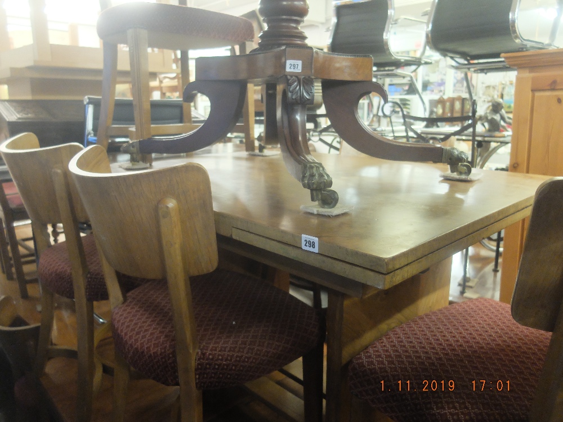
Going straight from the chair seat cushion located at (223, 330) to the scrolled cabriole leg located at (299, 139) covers 0.49 m.
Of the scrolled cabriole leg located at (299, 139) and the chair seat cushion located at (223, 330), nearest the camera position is the chair seat cushion.
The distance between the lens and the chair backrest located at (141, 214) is 1.20 m.
